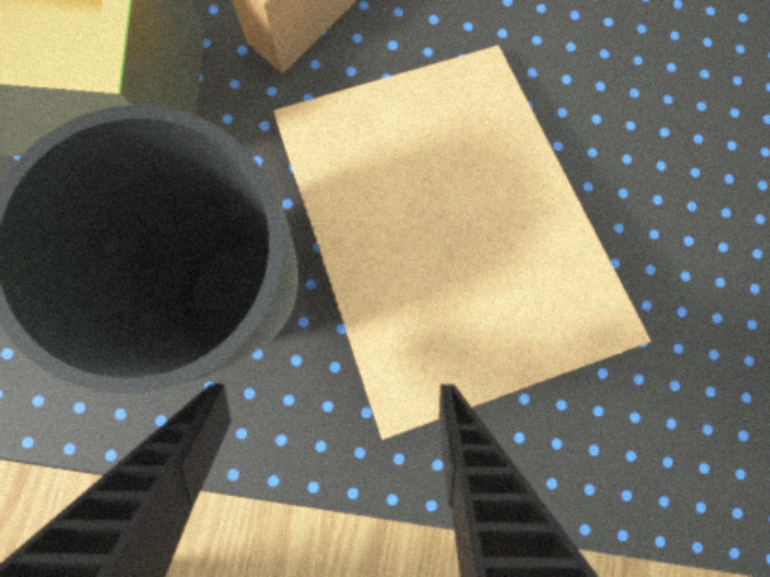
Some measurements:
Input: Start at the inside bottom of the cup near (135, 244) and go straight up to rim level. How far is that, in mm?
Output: 120 mm
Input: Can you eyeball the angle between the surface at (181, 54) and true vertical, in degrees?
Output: 0 degrees
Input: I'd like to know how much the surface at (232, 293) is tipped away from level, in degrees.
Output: 0 degrees
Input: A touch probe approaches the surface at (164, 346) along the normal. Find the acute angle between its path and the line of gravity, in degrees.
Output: 84 degrees
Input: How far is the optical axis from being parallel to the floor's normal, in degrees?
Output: 7 degrees
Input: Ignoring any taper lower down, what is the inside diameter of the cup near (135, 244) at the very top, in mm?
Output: 69 mm
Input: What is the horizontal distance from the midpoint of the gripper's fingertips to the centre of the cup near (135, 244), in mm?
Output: 67 mm
